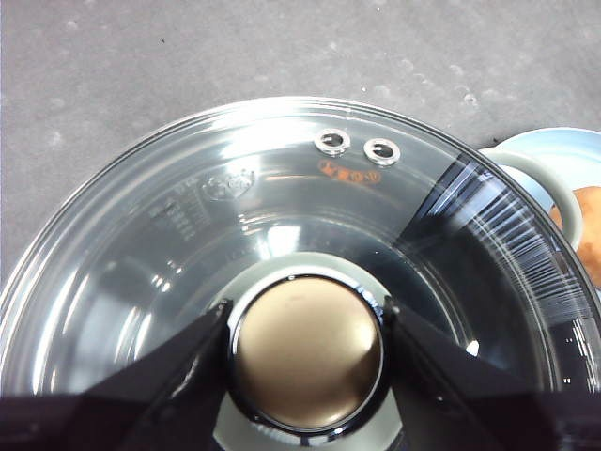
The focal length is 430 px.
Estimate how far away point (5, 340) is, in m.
0.169
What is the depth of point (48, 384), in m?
0.176
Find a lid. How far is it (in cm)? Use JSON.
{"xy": [247, 183], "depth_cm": 20.8}
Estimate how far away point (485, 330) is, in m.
0.203
